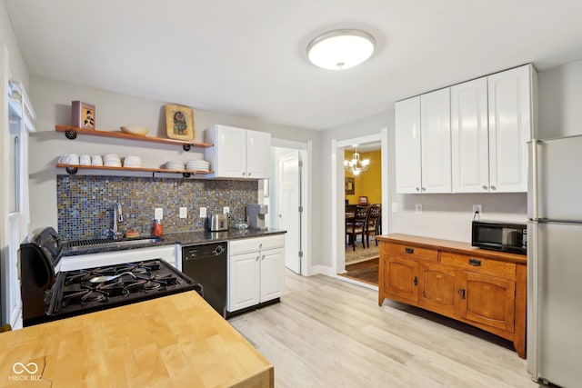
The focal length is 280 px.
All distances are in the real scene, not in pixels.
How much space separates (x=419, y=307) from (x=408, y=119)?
204 centimetres

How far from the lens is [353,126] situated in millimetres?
4117

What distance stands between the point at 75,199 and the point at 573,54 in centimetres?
440

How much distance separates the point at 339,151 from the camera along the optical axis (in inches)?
175

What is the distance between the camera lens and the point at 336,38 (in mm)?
1842

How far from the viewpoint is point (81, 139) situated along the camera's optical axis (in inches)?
104

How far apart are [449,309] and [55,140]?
13.0 ft

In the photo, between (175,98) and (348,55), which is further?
(175,98)

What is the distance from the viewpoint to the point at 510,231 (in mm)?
2338

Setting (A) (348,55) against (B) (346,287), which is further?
(B) (346,287)

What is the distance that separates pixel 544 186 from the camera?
189cm

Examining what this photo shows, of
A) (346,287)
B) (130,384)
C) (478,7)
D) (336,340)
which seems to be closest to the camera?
(130,384)

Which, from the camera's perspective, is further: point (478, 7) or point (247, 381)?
point (478, 7)

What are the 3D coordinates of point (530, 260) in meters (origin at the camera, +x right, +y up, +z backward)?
(1.68, -0.47, -1.95)

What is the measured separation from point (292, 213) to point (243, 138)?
1.74 meters

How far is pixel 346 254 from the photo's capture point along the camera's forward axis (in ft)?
18.7

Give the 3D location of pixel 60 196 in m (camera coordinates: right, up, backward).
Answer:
(-2.09, -0.02, -2.52)

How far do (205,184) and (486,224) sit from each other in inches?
117

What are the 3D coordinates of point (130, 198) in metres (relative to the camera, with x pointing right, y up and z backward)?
(-1.67, -0.05, -2.89)

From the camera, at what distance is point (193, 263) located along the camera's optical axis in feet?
8.79

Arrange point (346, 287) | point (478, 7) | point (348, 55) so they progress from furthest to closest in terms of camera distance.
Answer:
point (346, 287) > point (348, 55) > point (478, 7)

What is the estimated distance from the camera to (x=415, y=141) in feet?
9.98

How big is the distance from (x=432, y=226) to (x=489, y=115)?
1287 millimetres
